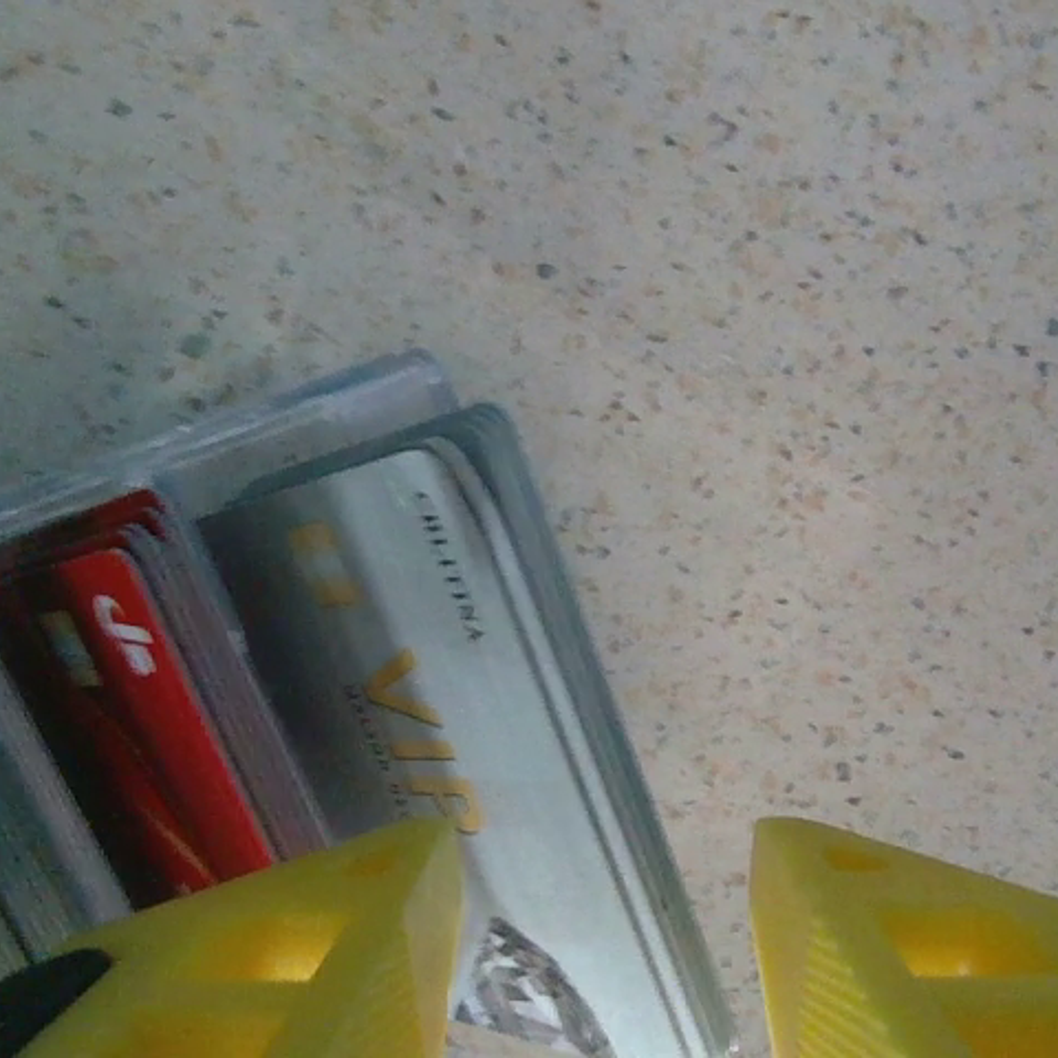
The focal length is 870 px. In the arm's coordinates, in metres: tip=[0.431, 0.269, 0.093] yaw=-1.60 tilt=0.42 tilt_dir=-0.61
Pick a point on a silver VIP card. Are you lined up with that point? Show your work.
Silver VIP card: at (402, 706)
Going straight down, the gripper lands at: (593, 837)
Offset right in the picture ≈ -0.020 m
Offset up in the picture ≈ 0.011 m
Picture right, in the arm's axes = (cos(yaw), sin(yaw)) = (cos(-1.60), sin(-1.60)) = (-0.029, -1.000)
Picture up, in the arm's axes = (-sin(yaw), cos(yaw)) = (1.000, -0.029)
Move = offset right · picture right + offset up · picture up = -0.020 · (-0.029, -1.000) + 0.011 · (1.000, -0.029) = (0.012, 0.020) m
New position = tip + move = (0.431, 0.269) + (0.012, 0.020) = (0.443, 0.289) m
Distance to move = √(0.012² + 0.020²) = 0.023 m
Lined up (within 0.02 m)? 0.023 ≥ 0.02, so no
